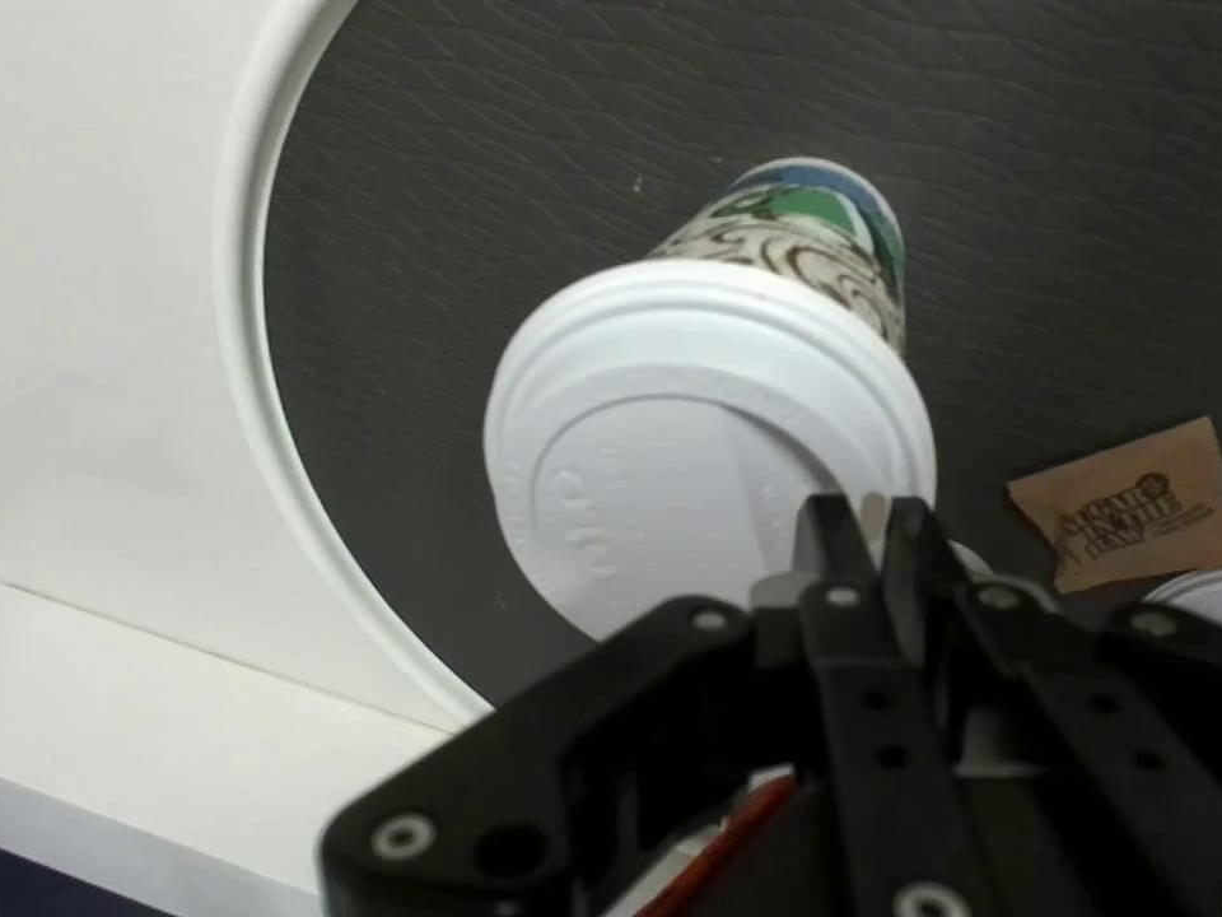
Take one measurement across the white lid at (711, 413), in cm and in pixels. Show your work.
Actual size ≈ 8.0 cm
Edges: (503, 529), (867, 327)
Size in the image = √((867 − 503)² + (529 − 327)²) = 416 px
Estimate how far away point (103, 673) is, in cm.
50.9
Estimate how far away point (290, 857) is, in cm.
44.9
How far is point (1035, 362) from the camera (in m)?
0.276
